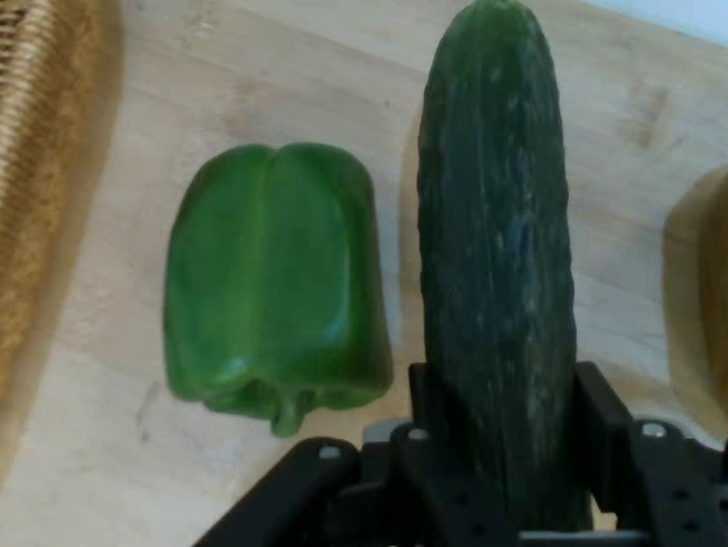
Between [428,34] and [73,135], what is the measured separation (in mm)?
133

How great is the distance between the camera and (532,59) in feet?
0.54

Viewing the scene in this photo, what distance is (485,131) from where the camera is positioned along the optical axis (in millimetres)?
160

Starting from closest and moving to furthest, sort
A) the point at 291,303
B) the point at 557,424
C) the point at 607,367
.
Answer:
1. the point at 557,424
2. the point at 291,303
3. the point at 607,367

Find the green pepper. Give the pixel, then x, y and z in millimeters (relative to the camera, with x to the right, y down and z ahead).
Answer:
(274,286), at (-25, 4, 221)

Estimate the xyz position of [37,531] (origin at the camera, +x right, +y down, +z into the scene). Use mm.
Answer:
(-114, 90, 277)

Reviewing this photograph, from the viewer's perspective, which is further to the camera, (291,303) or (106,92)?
(106,92)

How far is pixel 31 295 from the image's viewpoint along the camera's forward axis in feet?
0.90

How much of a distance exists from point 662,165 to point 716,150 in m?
0.02

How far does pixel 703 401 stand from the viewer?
0.26 meters

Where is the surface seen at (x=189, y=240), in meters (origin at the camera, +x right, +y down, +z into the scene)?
(-0.051, -0.010, 0.229)

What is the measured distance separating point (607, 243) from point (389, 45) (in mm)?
109

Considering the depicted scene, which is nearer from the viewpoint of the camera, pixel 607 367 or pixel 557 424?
pixel 557 424

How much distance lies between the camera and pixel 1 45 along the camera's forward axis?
0.32 metres

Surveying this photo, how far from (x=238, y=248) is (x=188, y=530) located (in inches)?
4.21

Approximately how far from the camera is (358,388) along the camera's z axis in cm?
23.0

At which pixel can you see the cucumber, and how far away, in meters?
[496,246], 0.157 meters

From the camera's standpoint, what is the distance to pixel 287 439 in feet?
0.89

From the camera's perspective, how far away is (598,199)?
0.896ft
